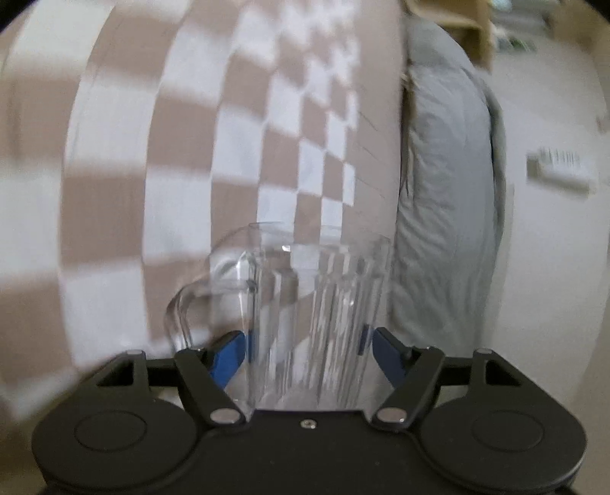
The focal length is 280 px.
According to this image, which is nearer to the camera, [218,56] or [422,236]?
[218,56]

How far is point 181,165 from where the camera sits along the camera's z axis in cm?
11.8

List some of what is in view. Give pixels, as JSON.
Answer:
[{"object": "clear glass mug", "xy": [317, 316]}]

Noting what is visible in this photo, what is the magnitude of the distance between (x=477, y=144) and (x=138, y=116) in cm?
96.5

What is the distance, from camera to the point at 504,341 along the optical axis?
40.10 inches

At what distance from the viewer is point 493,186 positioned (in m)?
0.882

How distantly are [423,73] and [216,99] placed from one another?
32.81 inches

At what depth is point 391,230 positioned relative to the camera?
0.746 m

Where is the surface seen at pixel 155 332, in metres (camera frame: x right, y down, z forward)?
(-0.073, 0.032, 0.116)

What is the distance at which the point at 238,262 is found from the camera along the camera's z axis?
0.522 ft

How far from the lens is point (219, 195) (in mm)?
141

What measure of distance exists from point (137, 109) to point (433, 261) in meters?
0.830

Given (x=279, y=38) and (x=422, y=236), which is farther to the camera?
(x=422, y=236)

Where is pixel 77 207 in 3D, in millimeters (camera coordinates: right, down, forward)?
(-88, -22, 78)

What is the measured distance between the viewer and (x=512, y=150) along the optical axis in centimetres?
90.9

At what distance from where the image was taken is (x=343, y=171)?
0.262 m

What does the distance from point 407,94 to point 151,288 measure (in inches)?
34.23

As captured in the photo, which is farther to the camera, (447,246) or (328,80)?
(447,246)
